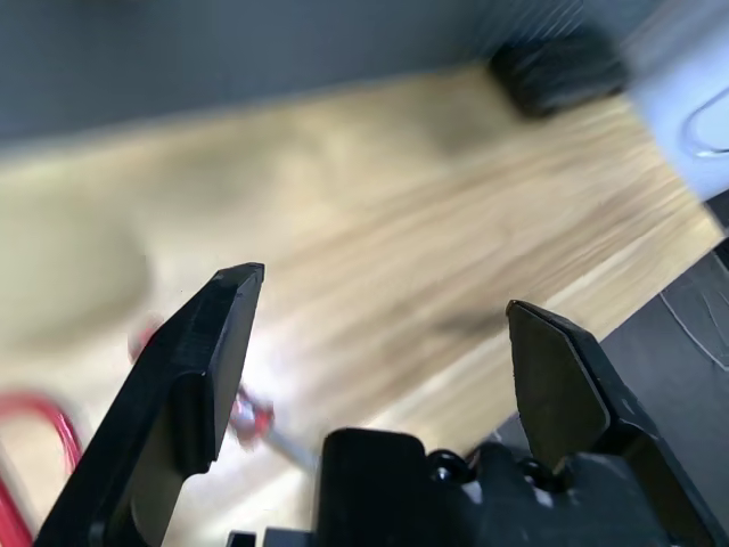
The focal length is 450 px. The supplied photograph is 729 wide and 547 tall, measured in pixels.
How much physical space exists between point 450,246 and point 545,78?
0.217m

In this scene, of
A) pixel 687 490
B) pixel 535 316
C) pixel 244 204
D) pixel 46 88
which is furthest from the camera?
pixel 244 204

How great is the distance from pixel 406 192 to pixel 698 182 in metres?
0.329

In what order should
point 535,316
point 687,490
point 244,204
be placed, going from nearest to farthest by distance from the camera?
point 687,490, point 535,316, point 244,204

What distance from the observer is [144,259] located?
0.930 feet

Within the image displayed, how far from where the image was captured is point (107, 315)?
0.263 meters

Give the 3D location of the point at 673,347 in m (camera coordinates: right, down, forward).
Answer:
(0.814, 0.186, 1.168)

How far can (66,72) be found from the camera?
8.84 inches

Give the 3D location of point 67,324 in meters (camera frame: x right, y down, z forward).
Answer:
(-0.167, 0.028, 0.256)

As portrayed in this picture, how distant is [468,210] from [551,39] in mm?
238

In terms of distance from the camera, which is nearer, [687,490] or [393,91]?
[687,490]

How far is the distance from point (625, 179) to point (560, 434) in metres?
0.422

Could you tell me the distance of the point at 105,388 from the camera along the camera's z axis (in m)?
0.246

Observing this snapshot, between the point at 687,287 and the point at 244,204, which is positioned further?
the point at 687,287

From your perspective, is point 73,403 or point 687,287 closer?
point 73,403

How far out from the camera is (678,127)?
0.481m

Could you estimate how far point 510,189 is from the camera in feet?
1.271

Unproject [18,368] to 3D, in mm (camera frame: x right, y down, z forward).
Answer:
(-183, 50, 240)

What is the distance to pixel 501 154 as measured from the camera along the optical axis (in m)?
0.405

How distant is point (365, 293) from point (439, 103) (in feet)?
0.701

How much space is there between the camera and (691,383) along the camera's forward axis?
3.715 feet

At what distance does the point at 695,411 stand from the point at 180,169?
50.94 inches

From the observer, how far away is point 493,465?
0.204 feet
